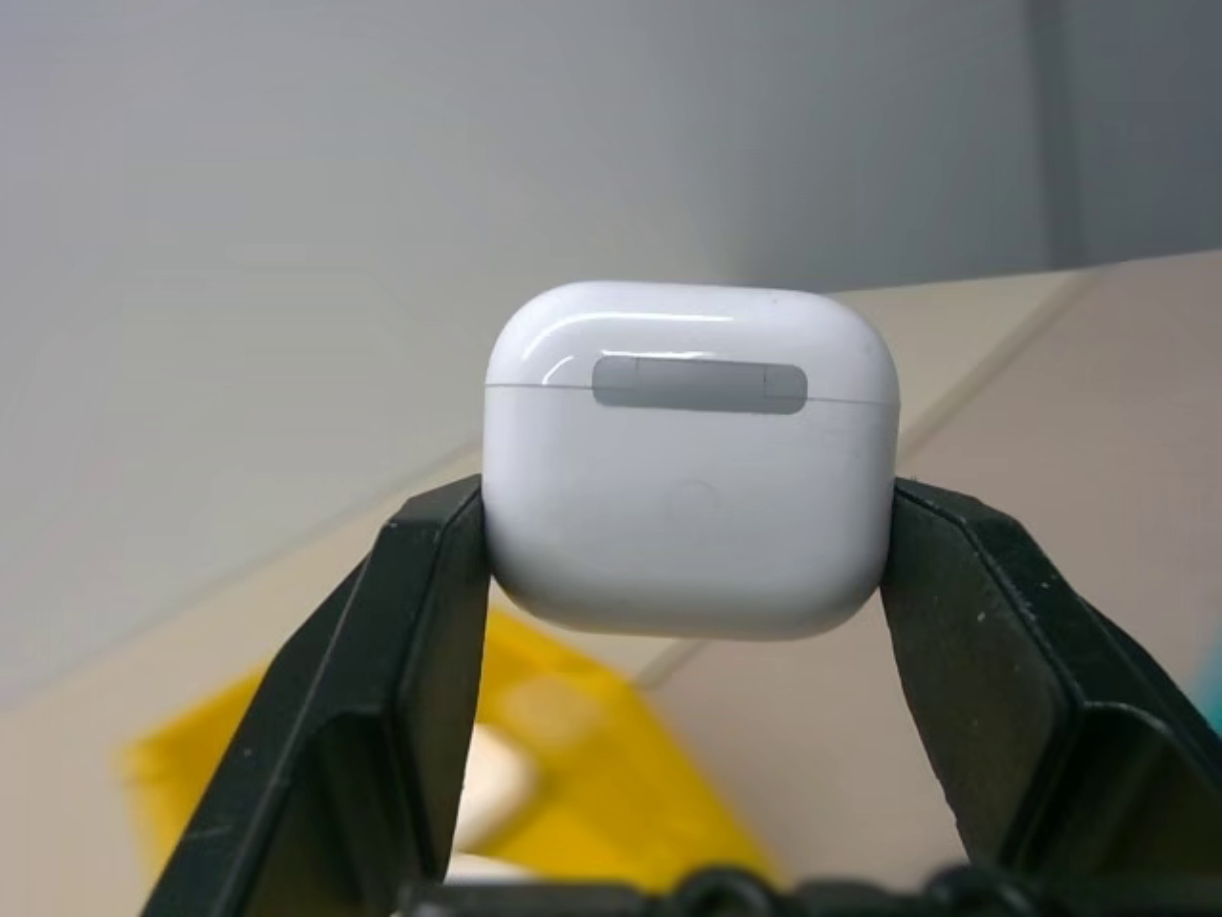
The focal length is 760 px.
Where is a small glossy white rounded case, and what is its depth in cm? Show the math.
Position in the image: (690, 440)
Endpoints: (484, 450), (892, 470)
Size in pixels = √((892 − 484)² + (470 − 450)²) = 408 px
Actual size ≈ 4.8 cm
Depth = focal length × actual size ÷ size in pixels = 760 × 4.8 ÷ 408 = 8.9 cm
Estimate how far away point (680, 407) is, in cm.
8.6
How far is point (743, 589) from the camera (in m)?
0.085
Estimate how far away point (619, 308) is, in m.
0.088
